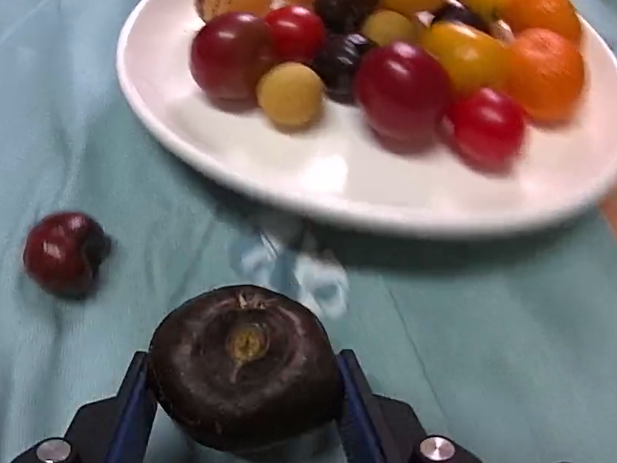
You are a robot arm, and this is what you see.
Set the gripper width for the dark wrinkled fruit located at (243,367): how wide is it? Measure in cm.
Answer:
4.3 centimeters
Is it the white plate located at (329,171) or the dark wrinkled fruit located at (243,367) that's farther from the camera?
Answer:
The white plate
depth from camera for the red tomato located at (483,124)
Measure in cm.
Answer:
15.2 centimeters
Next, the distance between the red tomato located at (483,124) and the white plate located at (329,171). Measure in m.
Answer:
0.063 meters
